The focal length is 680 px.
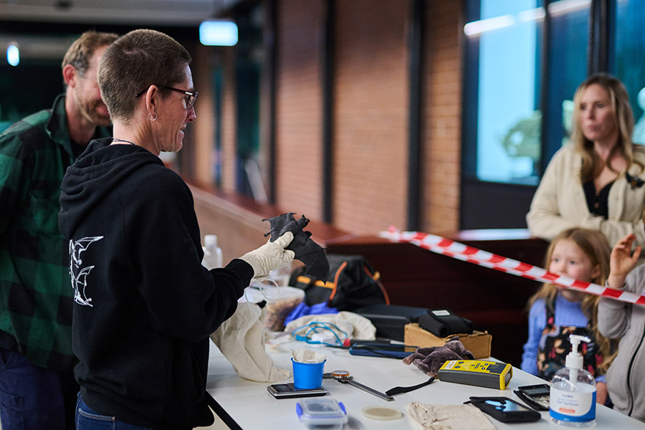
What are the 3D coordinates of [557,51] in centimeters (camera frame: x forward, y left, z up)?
(470, -163, 113)

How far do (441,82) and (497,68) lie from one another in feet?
2.21

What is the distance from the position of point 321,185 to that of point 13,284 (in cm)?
656

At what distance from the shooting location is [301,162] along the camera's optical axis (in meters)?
9.49

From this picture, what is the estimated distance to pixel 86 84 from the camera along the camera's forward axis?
2.23m

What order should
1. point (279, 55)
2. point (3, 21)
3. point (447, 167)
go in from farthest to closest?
point (3, 21) > point (279, 55) > point (447, 167)

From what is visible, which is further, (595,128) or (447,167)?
(447,167)

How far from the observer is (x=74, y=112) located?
7.62ft

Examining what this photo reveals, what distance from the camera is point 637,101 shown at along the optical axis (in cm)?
407

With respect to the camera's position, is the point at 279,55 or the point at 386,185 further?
the point at 279,55

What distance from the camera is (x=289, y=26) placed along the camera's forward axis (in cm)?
989

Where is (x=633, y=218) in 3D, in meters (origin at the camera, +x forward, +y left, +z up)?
(3.30, -1.51, -0.02)

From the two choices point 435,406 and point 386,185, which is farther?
point 386,185

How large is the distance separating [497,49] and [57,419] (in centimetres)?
426

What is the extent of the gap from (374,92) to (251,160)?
17.4ft

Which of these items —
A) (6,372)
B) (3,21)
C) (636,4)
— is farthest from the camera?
(3,21)

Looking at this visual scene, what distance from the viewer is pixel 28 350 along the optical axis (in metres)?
2.12

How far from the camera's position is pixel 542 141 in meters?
4.80

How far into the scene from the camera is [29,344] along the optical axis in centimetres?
213

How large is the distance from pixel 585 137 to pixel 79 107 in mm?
2442

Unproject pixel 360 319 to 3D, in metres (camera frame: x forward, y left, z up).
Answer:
(2.51, -0.14, -0.39)

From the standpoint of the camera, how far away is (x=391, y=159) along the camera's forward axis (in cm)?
681

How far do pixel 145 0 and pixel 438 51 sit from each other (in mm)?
7201
